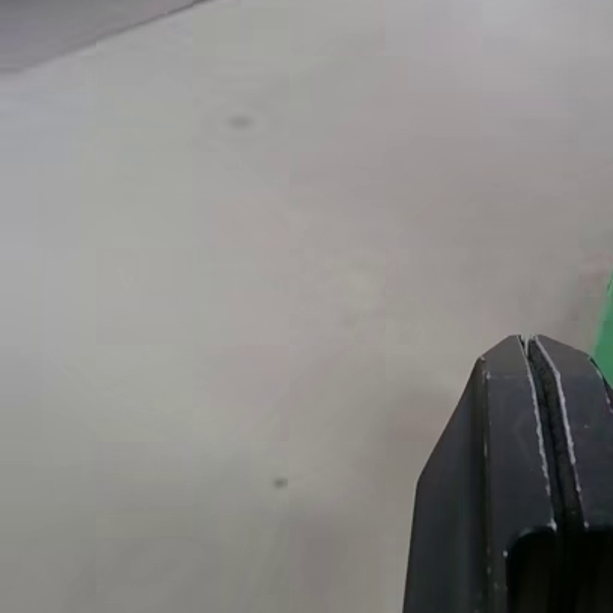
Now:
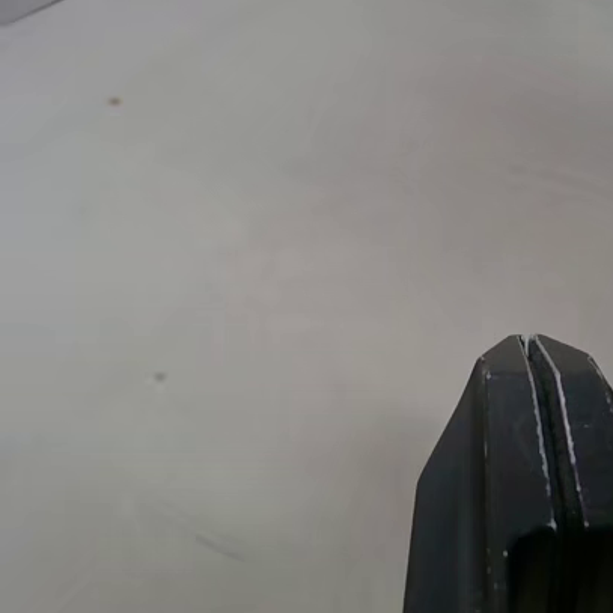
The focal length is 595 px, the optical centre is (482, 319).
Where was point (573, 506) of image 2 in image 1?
on the gripper
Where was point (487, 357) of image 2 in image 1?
on the gripper
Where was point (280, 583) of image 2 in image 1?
out of view
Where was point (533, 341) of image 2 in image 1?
on the gripper
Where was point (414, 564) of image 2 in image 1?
on the gripper
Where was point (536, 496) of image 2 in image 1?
on the gripper
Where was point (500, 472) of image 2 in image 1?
on the gripper
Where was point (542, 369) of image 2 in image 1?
on the gripper
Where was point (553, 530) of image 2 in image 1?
on the gripper
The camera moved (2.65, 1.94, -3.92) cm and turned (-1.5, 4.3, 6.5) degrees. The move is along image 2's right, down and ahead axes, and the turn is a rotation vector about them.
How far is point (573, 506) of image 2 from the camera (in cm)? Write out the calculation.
In image 1: it moves with the camera, so can't triangulate
Depth ≈ 6.0 cm
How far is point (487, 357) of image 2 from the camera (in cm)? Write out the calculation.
In image 1: it moves with the camera, so can't triangulate
Depth ≈ 8.2 cm
